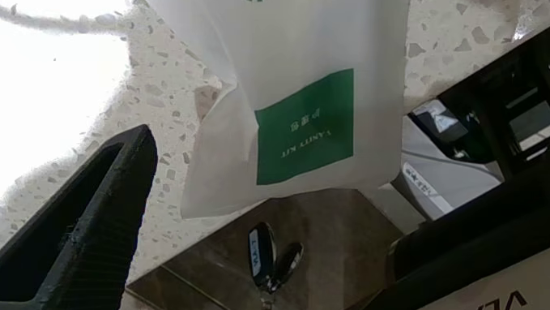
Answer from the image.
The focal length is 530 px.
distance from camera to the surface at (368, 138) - 14.9 centimetres
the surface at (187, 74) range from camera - 15.1 centimetres
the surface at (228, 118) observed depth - 15.2 centimetres
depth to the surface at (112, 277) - 9.6 centimetres
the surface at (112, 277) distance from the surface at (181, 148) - 7.6 centimetres
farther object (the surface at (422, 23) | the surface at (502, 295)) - The surface at (502, 295)
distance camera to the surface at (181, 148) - 16.9 centimetres
